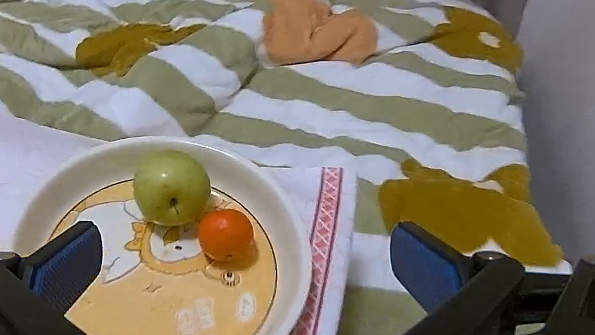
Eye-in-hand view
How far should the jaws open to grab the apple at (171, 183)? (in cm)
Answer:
about 5.3 cm
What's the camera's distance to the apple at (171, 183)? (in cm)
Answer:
about 32.6 cm
